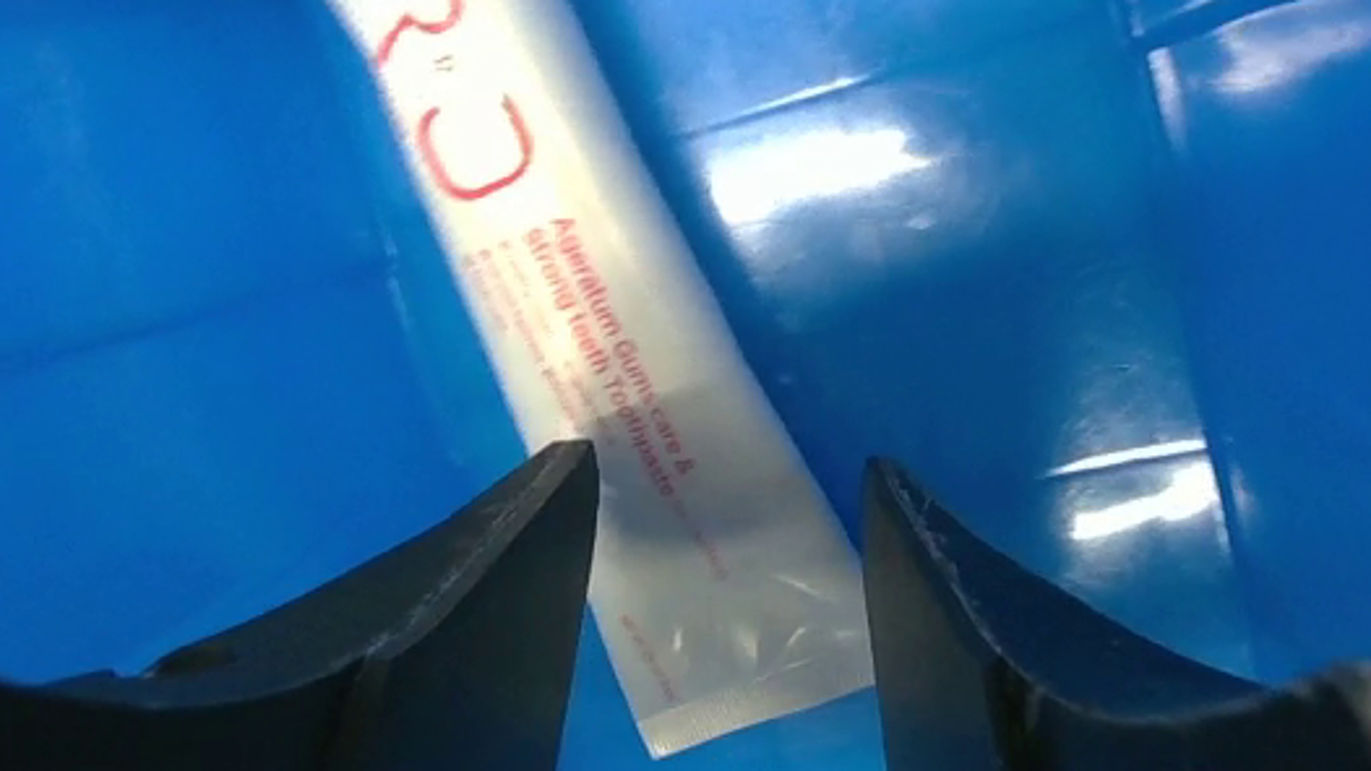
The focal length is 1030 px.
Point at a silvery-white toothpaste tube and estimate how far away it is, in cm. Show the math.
Location: (725, 589)
Edge pixels: (454, 267), (651, 182)
Span in pixels = √((651 - 454)² + (267 - 182)²) = 215 px
Actual span ≈ 3.0 cm
Depth = focal length · actual span / span in pixels = 1030 · 3.0 / 215 = 14.4 cm
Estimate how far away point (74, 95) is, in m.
0.12
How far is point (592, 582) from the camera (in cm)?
15.1
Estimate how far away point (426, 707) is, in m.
0.08
